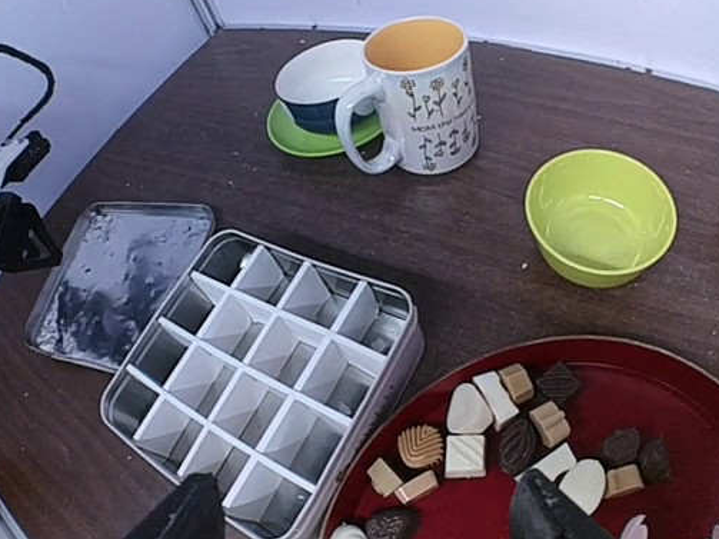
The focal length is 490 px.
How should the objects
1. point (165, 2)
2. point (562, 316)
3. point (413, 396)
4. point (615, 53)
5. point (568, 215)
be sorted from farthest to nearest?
1. point (165, 2)
2. point (615, 53)
3. point (568, 215)
4. point (562, 316)
5. point (413, 396)

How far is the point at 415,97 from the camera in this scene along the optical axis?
1.161 ft

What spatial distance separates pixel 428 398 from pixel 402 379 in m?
0.03

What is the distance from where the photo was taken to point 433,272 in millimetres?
381

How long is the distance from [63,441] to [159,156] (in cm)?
35.7

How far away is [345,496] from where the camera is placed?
280 millimetres

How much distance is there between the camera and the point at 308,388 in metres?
0.30

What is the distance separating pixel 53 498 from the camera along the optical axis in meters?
0.34

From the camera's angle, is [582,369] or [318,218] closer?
[582,369]

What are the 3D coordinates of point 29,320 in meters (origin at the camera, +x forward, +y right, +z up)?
(0.461, -0.373, -0.064)

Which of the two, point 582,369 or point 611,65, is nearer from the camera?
point 582,369

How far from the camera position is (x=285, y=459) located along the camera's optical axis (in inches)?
11.66

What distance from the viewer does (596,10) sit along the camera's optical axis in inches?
17.51

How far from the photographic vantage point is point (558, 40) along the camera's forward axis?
506mm

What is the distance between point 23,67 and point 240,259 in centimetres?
46.8

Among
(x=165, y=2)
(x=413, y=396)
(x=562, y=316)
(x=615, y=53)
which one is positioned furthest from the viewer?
(x=165, y=2)

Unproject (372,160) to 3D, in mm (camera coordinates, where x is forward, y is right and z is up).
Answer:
(422, 11, 96)

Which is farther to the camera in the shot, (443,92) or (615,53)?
(615,53)

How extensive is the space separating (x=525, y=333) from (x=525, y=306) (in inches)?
0.87

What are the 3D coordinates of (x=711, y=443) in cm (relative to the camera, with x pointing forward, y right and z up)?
(24.9, 23.1, -11.9)

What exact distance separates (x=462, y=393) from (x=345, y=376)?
0.09m

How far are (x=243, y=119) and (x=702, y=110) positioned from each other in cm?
52.4

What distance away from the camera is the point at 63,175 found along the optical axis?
2.066ft
